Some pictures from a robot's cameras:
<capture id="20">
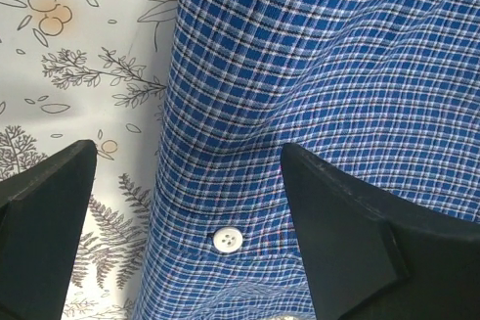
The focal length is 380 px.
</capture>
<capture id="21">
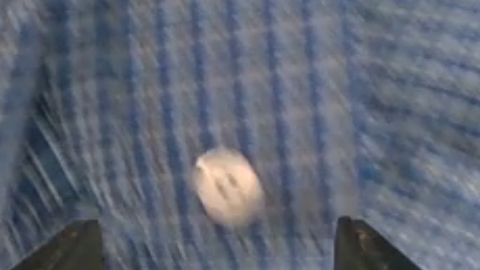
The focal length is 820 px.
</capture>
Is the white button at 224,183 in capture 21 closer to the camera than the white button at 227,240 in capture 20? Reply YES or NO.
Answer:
NO
